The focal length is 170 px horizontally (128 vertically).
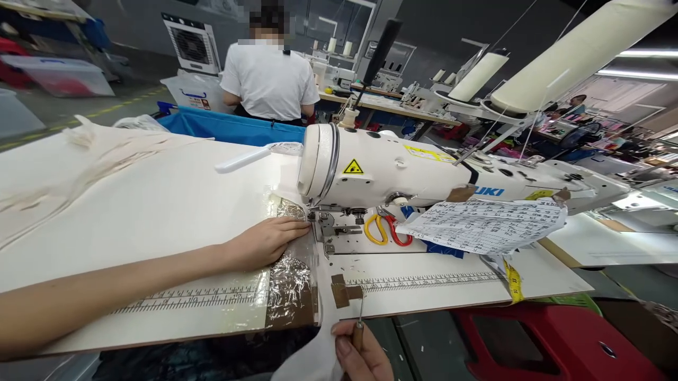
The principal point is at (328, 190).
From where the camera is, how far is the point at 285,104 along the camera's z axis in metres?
0.889

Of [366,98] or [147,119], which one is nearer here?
[147,119]

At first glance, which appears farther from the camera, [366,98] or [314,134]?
[366,98]

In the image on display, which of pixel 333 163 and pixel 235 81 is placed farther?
pixel 235 81

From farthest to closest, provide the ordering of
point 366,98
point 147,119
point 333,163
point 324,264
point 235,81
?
1. point 366,98
2. point 235,81
3. point 147,119
4. point 324,264
5. point 333,163

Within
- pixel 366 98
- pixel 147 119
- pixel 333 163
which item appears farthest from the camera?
pixel 366 98

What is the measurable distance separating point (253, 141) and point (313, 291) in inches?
28.42

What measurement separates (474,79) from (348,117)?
42.5 centimetres

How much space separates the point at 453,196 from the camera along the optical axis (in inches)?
8.12

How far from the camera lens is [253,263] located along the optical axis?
22.8 cm

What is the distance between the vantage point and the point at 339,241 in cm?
32.6

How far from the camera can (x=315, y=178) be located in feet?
0.545

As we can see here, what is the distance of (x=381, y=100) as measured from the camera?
4.939ft

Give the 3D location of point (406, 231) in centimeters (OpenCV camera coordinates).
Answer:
(14.5, 10.0, 31.2)

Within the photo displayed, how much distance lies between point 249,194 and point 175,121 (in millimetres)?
655

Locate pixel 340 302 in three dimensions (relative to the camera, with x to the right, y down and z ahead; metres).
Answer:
(0.019, 0.220, 0.249)

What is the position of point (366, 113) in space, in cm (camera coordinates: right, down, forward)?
(36.7, -99.0, 161.2)

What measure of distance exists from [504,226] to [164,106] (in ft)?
3.580

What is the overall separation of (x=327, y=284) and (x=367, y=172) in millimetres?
233

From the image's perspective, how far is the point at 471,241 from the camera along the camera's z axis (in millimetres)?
291

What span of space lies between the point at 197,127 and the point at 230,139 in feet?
0.462

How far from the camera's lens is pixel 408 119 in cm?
176.9

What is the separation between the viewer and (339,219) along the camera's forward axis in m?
0.373
